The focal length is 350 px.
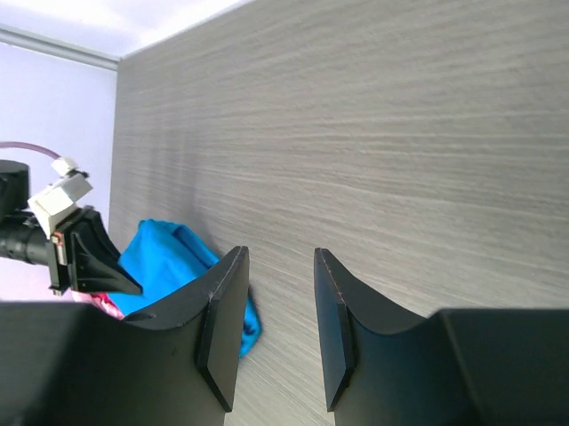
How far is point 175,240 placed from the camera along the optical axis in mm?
450

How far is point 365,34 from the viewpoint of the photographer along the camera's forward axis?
0.946 feet

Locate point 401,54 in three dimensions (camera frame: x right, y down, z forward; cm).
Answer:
(8.8, -12.1, 26.5)

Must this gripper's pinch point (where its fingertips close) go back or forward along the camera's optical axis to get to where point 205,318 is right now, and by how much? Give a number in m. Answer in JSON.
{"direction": "back", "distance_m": 0.073}

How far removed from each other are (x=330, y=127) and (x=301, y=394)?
0.859ft

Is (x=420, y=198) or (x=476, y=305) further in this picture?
(x=420, y=198)

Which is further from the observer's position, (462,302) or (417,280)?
(417,280)

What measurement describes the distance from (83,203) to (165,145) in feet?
1.28

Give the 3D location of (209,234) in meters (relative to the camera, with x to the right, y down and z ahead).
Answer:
(-0.105, 0.031, 0.480)

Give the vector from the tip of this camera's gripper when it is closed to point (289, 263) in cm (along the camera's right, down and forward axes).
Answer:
(0.6, 3.4, 20.9)

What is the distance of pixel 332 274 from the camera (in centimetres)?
10.8

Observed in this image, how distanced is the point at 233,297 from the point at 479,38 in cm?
23.0

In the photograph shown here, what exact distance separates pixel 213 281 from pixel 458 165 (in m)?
0.20

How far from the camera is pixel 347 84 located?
30.3 cm

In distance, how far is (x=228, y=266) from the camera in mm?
116

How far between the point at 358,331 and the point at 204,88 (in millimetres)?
488

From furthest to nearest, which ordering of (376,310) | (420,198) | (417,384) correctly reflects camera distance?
(420,198)
(376,310)
(417,384)

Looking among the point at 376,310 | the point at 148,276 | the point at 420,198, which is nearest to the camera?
the point at 376,310

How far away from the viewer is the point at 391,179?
0.888 feet

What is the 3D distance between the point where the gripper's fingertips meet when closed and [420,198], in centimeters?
14.7

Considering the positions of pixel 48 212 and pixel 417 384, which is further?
pixel 48 212

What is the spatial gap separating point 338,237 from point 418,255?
0.08 metres

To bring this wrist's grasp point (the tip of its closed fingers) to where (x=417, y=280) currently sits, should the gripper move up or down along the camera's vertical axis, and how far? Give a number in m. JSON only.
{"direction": "down", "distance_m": 0.032}

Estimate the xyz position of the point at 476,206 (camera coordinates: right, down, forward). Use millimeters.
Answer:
(124, -4, 224)

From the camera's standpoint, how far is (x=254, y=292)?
403 mm

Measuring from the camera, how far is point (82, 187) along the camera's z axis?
0.40m

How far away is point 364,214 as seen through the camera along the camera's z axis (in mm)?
289
